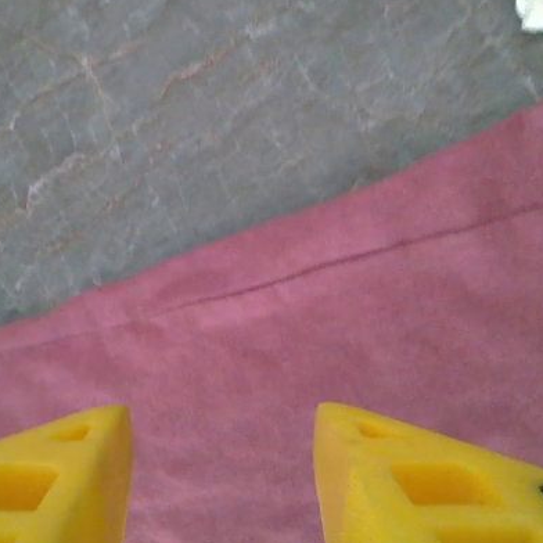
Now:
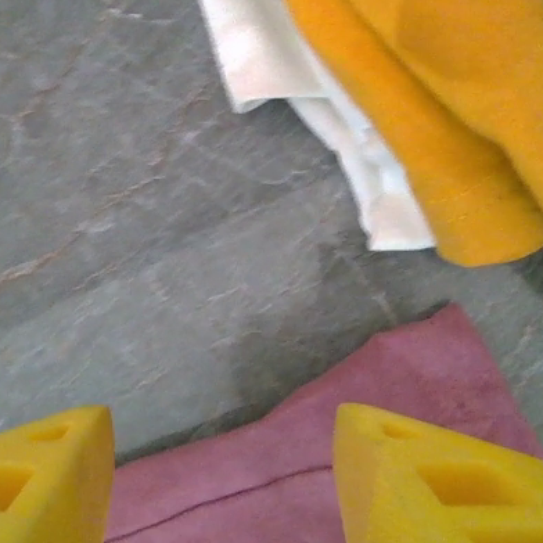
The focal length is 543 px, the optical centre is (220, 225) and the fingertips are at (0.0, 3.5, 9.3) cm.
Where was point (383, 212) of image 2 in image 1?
out of view
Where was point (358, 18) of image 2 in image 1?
out of view
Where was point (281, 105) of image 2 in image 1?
out of view
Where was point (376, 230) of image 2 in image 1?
[531, 8]
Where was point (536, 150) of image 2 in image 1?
out of view
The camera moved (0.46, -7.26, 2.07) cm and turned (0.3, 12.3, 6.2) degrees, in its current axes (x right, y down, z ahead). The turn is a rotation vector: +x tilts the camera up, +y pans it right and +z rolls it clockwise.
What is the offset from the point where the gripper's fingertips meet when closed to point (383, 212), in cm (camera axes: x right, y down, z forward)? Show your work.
In image 1: out of view, so can't triangulate
Depth by eye ≈ 15.3 cm
Right of the camera = (x - centre x) * depth / focal length = (383 - 220) * 15.3 / 543 = 4.6 cm
Down from the camera = (y - centre y) * depth / focal length = (212 - 225) * 15.3 / 543 = -0.4 cm
Offset = (right, down, depth) - fingertips = (4.6, -0.4, 15.3) - (0.0, 3.5, 9.3) = (4.6, -3.9, 6.0) cm
Between the fingers? no
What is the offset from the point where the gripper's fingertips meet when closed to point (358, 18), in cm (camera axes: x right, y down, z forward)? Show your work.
In image 1: out of view, so can't triangulate
Depth by eye ≈ 11.5 cm
Right of the camera = (x - centre x) * depth / focal length = (358 - 220) * 11.5 / 543 = 2.9 cm
Down from the camera = (y - centre y) * depth / focal length = (18 - 225) * 11.5 / 543 = -4.4 cm
Offset = (right, down, depth) - fingertips = (2.9, -4.4, 11.5) - (0.0, 3.5, 9.3) = (2.9, -7.9, 2.2) cm
Between the fingers? no
